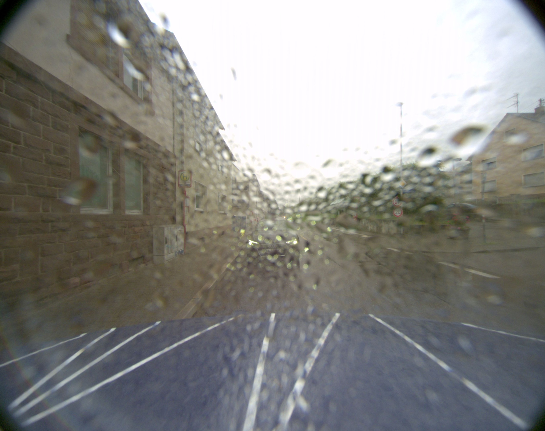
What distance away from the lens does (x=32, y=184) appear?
2.88 metres

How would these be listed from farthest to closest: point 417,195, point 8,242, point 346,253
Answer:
point 417,195 > point 346,253 > point 8,242

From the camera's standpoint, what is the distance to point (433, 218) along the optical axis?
1245 cm

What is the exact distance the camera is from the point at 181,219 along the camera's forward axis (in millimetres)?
7197

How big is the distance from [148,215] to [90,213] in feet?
5.05

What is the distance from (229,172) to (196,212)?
23.7 ft

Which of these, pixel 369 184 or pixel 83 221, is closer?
pixel 83 221

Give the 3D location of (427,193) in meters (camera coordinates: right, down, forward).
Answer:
(9.59, -1.48, 11.91)

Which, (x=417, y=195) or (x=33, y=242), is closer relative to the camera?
(x=33, y=242)

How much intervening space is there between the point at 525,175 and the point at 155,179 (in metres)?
33.4

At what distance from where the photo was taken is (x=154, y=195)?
229 inches

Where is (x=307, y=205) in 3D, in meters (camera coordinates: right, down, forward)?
(9.22, -3.34, 51.74)

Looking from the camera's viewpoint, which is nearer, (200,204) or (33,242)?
(33,242)

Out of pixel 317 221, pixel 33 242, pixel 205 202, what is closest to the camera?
pixel 33 242

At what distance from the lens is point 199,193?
978 centimetres

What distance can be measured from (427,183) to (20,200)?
53.7 feet

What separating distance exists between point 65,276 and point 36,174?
1693 millimetres

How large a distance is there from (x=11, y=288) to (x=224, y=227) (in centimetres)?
1175

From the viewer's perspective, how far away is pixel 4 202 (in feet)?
8.44

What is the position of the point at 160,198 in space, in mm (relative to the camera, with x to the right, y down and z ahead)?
(-3630, -606, 6133)

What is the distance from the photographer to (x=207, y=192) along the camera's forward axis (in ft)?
34.4

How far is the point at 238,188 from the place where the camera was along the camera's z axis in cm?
3163

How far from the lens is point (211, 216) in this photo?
36.8 feet
